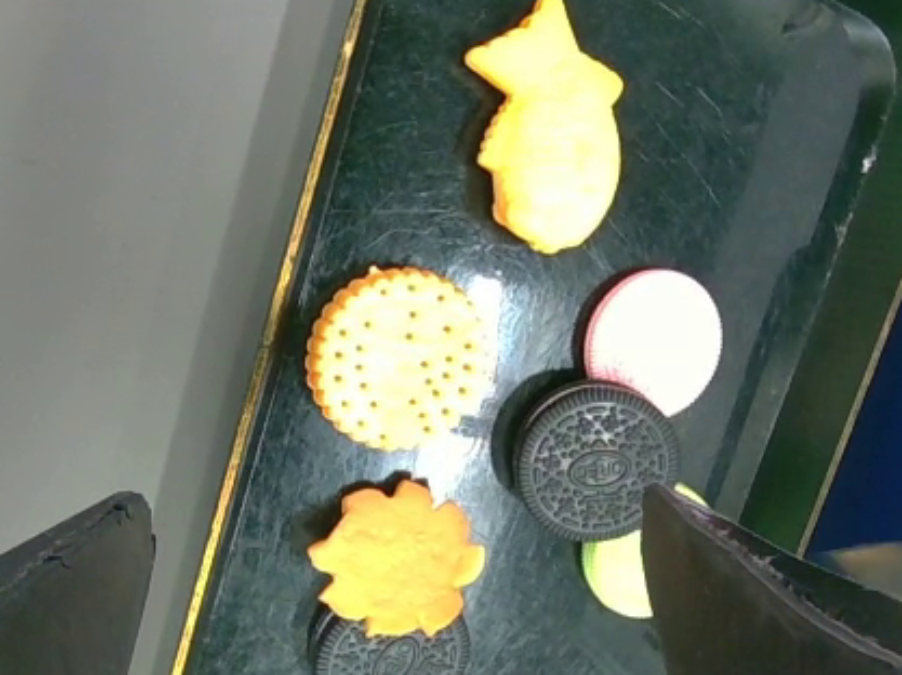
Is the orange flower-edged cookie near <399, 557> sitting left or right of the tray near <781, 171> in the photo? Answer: Left.
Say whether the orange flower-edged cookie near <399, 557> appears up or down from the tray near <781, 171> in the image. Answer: Down.
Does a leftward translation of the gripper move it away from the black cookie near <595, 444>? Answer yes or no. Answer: Yes.
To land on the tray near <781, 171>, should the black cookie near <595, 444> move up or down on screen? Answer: Up.
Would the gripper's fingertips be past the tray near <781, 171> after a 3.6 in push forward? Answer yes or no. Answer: No.
